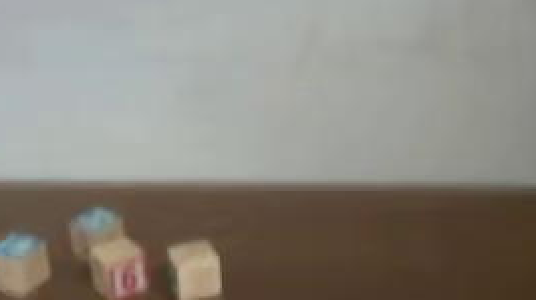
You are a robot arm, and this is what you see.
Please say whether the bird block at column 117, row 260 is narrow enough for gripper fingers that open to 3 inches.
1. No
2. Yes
2
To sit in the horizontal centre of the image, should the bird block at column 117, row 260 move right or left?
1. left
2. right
2
